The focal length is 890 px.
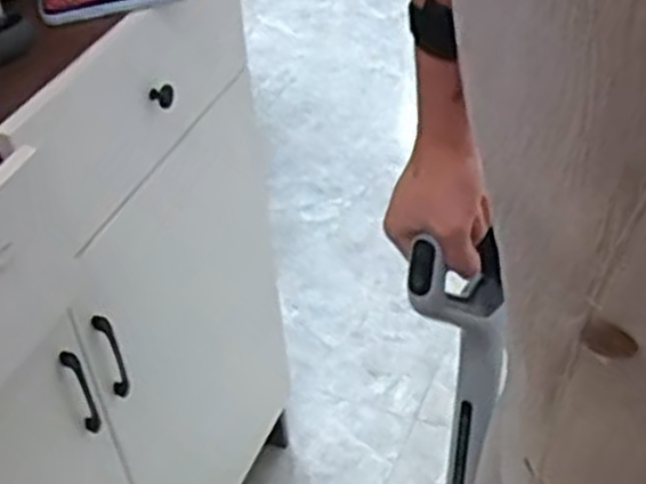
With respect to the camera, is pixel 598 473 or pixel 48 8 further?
pixel 48 8

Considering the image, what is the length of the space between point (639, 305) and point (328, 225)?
2000 mm

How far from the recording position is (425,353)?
1.987 m

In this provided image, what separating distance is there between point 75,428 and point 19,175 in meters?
0.355

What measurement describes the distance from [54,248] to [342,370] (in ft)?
3.791

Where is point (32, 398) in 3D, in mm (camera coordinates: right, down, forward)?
(-303, 164, 907)

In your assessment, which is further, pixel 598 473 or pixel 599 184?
pixel 598 473

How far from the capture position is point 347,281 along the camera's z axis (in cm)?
212.1

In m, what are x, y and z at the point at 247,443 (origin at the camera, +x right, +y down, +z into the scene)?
(-0.128, 0.337, 1.474)

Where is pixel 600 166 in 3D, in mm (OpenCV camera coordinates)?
(84, -23, 279)

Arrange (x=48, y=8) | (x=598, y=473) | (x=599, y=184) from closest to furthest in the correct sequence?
(x=599, y=184) < (x=598, y=473) < (x=48, y=8)

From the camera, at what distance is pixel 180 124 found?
3.551 ft

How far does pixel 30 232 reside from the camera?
0.811 m

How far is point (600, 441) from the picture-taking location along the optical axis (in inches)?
12.97

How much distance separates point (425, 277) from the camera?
703 mm

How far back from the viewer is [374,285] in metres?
2.090

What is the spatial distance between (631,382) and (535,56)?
113 millimetres

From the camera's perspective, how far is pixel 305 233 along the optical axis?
2.277 metres

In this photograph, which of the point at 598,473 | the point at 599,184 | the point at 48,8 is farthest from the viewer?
the point at 48,8

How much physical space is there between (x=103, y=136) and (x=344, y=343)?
1163 mm

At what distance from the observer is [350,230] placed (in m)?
2.242

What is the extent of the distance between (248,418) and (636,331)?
1211mm
